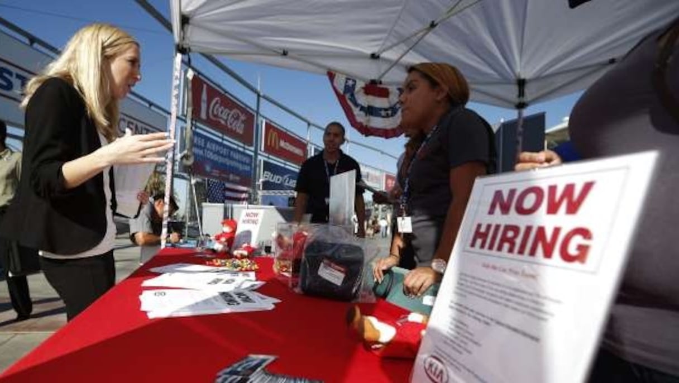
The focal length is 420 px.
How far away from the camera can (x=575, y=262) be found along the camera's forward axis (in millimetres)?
405

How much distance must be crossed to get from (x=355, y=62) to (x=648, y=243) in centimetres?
343

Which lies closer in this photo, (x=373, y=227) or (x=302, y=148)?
(x=302, y=148)

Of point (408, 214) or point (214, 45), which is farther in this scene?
point (214, 45)

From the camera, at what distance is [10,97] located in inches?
175

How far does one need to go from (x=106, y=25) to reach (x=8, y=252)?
9.03ft

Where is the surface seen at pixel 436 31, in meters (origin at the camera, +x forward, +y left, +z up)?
(3.32, -0.77, 1.28)

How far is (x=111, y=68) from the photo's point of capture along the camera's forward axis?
1.39m

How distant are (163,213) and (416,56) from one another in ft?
8.06

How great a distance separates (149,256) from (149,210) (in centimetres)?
34

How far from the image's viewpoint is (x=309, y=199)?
10.7 ft

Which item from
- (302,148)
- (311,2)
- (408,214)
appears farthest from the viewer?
(302,148)

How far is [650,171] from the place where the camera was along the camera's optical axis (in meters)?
0.36

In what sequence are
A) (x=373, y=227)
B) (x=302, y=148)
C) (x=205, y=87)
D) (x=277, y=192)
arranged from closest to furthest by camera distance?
(x=205, y=87) → (x=277, y=192) → (x=302, y=148) → (x=373, y=227)

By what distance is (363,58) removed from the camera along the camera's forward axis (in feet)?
12.2

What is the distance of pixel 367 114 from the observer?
169 inches

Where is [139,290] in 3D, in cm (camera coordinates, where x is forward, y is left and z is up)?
(124, 59, -29)

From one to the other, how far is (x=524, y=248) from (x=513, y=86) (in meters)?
4.05

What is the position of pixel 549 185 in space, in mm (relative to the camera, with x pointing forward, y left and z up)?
(483, -243, 7)

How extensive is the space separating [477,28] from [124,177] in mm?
2846

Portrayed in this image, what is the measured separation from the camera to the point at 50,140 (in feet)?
3.73

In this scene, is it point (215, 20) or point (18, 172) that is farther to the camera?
point (18, 172)

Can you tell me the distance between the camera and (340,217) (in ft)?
6.24
